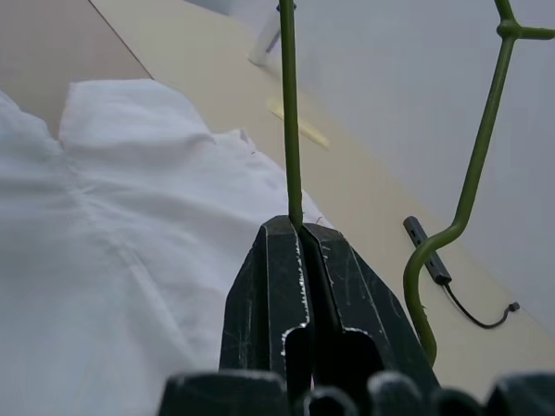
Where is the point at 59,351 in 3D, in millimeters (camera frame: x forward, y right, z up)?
(173, -106, -70)

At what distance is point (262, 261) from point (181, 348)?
6.02 inches

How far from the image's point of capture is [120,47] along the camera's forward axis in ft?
1.514

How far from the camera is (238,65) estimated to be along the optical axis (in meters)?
0.642

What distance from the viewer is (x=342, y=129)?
70.5 cm

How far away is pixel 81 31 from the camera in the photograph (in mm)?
436

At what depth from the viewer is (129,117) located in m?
0.305

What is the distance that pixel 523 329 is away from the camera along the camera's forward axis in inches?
20.83

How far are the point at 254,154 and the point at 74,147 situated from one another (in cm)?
18.7

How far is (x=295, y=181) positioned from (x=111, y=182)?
0.207m

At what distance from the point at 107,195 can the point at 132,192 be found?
0.017 meters

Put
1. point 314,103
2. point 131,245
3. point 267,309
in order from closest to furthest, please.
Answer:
point 267,309, point 131,245, point 314,103

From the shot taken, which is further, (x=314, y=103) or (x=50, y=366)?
(x=314, y=103)

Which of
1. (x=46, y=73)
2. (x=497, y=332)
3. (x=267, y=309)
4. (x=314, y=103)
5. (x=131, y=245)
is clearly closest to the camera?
(x=267, y=309)

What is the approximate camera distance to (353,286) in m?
0.066

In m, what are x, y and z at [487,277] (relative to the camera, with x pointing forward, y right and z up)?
(0.583, 0.334, -0.110)

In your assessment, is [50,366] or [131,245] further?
[131,245]

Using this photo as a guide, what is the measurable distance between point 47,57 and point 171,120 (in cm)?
15.5

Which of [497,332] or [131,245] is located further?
[497,332]

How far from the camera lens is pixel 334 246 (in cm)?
7.5

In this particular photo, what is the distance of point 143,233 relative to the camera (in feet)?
0.798

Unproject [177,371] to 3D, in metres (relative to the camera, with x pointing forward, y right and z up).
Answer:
(0.191, -0.053, -0.086)

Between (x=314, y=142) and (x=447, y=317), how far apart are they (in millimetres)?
317
